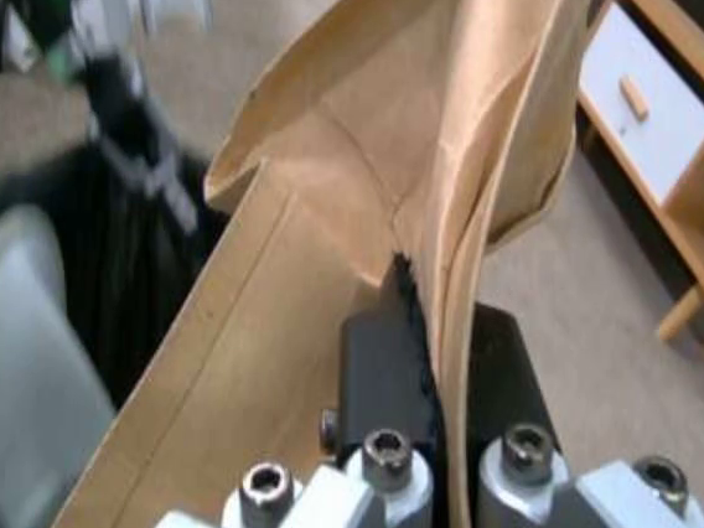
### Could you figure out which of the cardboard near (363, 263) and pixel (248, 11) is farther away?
Pixel (248, 11).

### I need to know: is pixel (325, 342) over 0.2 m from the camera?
No.

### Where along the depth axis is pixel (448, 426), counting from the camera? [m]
Roughly 0.102 m.

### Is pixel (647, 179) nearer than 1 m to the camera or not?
No.

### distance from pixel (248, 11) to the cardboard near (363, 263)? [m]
Roughly 1.358 m.

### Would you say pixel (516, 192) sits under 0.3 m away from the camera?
Yes.

